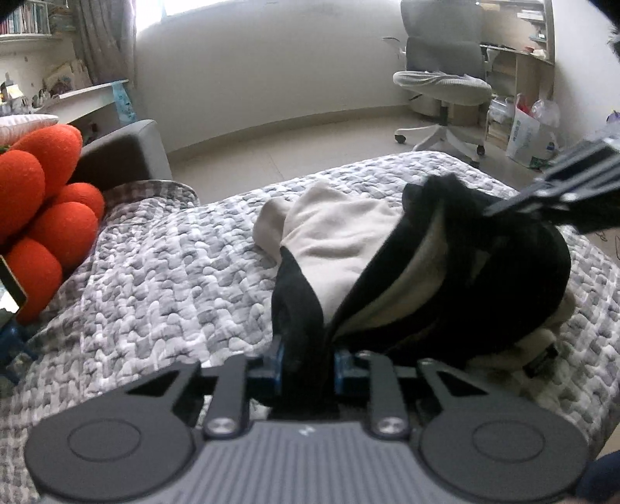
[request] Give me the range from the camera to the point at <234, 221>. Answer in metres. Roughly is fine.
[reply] approximately 0.36 metres
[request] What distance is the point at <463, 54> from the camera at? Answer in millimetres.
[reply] approximately 1086 millimetres
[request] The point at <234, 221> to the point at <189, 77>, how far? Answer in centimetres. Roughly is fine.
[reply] approximately 184 centimetres
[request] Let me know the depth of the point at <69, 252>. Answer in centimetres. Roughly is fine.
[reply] approximately 32 centimetres
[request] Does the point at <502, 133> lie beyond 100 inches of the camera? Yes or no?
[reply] no
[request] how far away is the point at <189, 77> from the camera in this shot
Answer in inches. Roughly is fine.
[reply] approximately 60 inches
